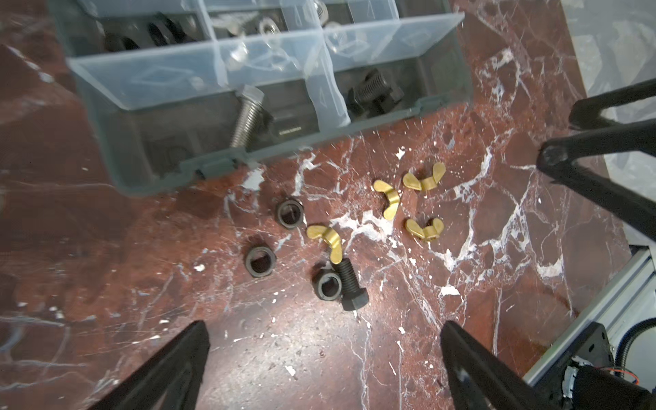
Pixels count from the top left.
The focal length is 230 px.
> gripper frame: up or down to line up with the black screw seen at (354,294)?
Down.
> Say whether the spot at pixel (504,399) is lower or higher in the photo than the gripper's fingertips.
Lower.
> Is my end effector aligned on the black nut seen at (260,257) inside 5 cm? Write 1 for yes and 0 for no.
0
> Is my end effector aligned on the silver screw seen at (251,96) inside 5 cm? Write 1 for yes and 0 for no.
0
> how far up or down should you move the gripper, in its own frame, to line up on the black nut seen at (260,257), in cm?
3.7 cm down.
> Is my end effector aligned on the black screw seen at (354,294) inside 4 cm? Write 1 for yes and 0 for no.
0
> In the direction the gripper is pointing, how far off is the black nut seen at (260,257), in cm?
9.4 cm.
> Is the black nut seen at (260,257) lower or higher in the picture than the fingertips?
Higher.
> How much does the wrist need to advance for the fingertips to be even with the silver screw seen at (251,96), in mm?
133 mm.
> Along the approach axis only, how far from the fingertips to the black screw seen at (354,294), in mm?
89 mm.
